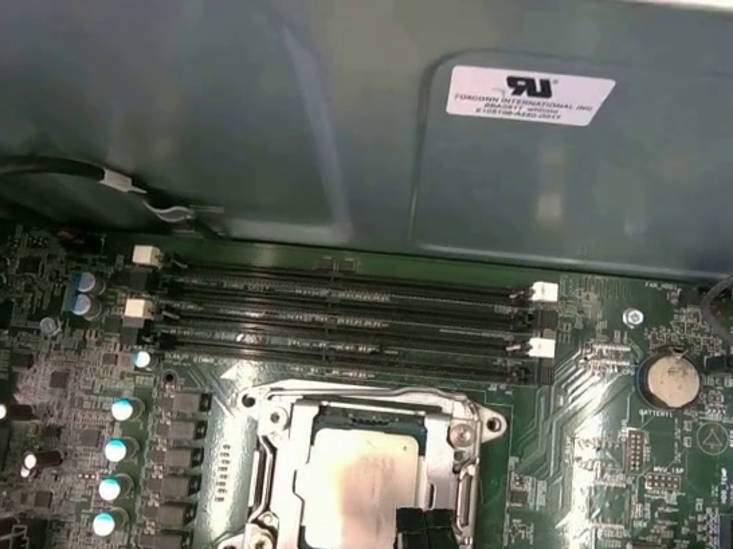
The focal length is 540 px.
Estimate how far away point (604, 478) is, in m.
0.201
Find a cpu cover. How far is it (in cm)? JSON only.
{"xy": [470, 444], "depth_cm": 19.6}
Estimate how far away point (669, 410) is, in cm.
20.4
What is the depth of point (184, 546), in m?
0.194
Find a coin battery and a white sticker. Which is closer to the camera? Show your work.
Coin battery: pixel (671, 380), depth: about 20.0 cm
White sticker: pixel (530, 94), depth: about 10.3 cm
Comparison: 10.3 < 20.0
Closer: white sticker
